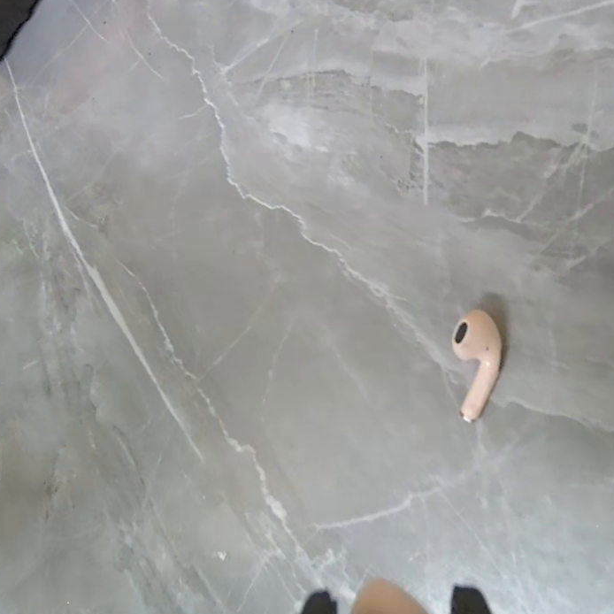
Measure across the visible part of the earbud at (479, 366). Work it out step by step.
Physical span ≈ 2.9 cm
Edges: (472, 311), (484, 405)
Apparent span = √((484 - 472)² + (405 - 311)²) = 95 px
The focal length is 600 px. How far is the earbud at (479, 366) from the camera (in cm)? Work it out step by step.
Distance = focal length · physical span / apparent span = 600 · 2.9 / 95 = 18.3 cm
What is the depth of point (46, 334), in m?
0.32
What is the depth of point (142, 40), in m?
0.31
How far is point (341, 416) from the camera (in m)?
0.22
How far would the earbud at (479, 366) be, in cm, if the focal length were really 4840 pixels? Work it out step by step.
Distance = focal length · physical span / apparent span = 4840 · 2.9 / 95 = 147.7 cm
